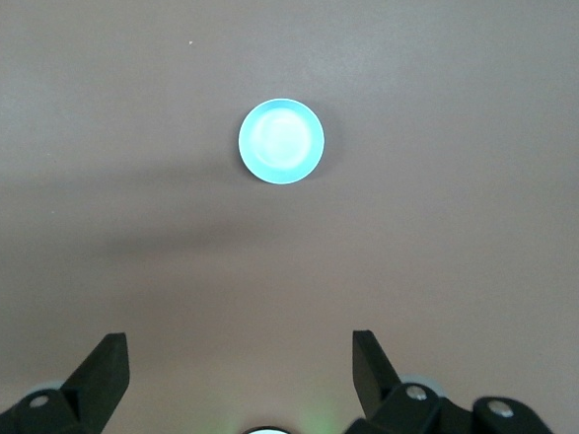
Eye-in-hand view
(1) From the wrist camera view, how far is the blue bowl @ column 282, row 143 from the fingertips?
Solution: I estimate 43 centimetres.
